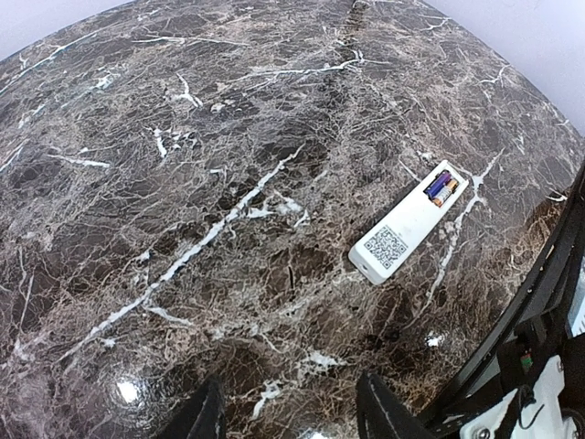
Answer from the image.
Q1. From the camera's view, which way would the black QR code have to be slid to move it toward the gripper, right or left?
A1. left

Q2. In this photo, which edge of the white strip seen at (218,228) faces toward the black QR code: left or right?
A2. right

